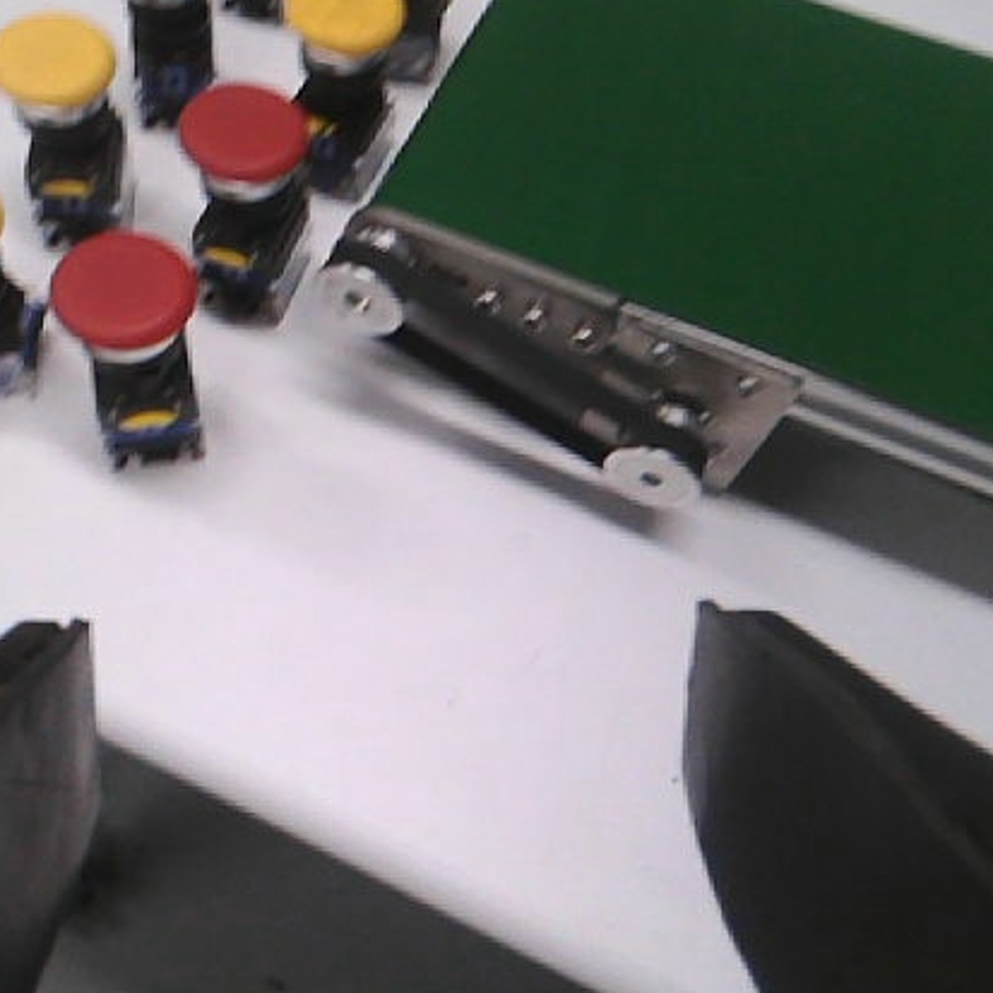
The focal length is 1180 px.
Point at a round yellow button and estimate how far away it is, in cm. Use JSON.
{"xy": [345, 8], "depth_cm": 37.2}
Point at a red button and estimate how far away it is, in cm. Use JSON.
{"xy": [126, 289], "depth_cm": 30.9}
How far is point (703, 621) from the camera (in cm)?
12.3
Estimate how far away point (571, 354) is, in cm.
34.0
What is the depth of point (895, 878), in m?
0.08
